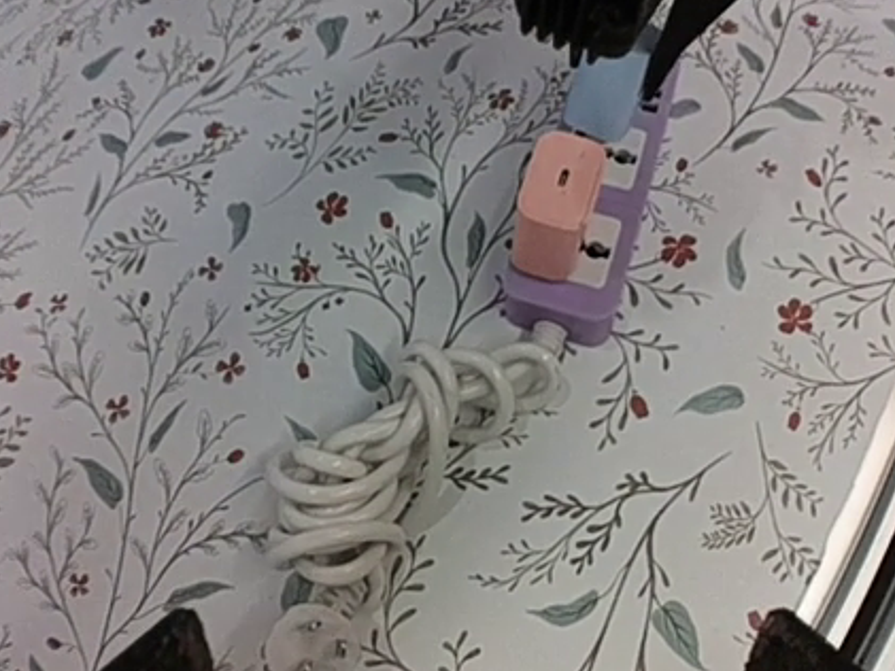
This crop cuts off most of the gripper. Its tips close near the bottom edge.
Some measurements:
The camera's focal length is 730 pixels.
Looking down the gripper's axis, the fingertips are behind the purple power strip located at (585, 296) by 0.20 m.
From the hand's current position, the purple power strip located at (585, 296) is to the right.
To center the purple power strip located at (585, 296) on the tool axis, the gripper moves 0.04 m right and 0.04 m down.
